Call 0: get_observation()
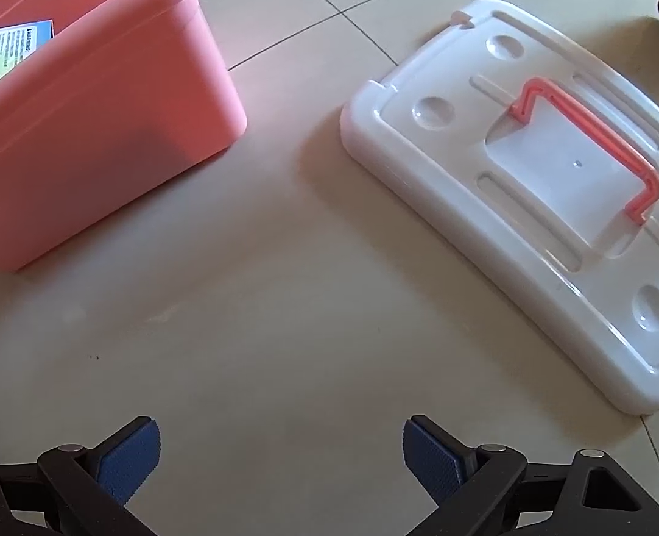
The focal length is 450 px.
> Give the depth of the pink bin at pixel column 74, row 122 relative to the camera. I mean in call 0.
20.5 cm.
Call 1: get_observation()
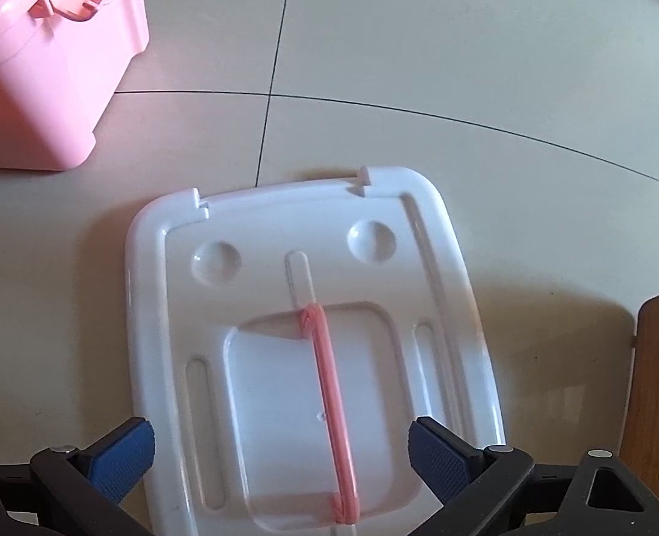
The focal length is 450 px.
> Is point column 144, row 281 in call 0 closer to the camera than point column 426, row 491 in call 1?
No.
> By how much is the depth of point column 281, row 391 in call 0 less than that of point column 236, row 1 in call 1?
9.2 cm.
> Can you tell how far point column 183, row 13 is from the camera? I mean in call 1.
33.4 cm.
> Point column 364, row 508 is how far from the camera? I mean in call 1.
20.7 cm.
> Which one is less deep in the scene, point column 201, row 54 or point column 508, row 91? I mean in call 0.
Point column 201, row 54.
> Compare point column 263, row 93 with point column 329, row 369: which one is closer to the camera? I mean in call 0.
Point column 329, row 369.
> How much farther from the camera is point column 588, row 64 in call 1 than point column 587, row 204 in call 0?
13.1 cm.
